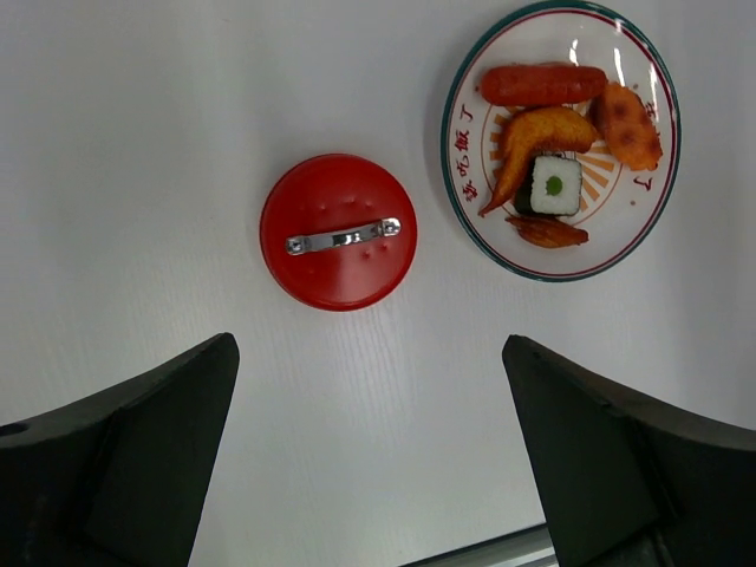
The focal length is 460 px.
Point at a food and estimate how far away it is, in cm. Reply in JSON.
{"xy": [555, 83], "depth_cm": 31.5}
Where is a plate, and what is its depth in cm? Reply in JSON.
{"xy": [623, 201], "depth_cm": 36.8}
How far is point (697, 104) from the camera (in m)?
0.379
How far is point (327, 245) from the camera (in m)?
0.300
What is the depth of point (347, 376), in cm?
34.7
